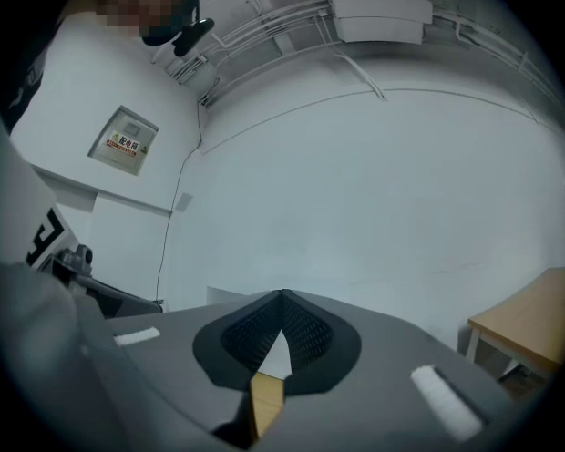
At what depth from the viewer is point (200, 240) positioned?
0.96m

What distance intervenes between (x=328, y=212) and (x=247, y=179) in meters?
0.58

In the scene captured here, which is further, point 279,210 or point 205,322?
point 279,210

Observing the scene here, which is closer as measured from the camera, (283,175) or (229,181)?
(283,175)

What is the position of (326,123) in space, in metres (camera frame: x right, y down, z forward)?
(0.279, -0.647, 0.728)

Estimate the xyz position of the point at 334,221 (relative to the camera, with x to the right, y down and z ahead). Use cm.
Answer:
(23.7, -1.8, 60.2)

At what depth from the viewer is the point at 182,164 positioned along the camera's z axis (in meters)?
1.18

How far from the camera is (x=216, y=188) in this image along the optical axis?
3.315ft

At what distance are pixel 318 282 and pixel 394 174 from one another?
2.013ft

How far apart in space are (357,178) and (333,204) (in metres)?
0.18

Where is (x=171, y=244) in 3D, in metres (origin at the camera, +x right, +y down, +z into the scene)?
(-1.011, 0.174, 1.060)

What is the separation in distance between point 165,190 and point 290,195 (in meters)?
1.17

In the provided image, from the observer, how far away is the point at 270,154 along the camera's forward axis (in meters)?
0.85

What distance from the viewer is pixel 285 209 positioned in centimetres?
71.8

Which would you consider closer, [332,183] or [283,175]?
[332,183]

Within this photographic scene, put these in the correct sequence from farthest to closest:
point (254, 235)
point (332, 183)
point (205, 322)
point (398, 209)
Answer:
point (254, 235), point (332, 183), point (398, 209), point (205, 322)

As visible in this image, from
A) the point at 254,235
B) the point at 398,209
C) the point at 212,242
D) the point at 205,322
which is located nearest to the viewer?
the point at 205,322

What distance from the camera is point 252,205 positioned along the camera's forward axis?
0.81m

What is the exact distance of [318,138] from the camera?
729 mm

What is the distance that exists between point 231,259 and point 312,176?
66.9 cm

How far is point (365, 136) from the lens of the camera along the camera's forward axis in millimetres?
608

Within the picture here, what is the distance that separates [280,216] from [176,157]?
1.31 m

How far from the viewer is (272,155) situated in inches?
33.22
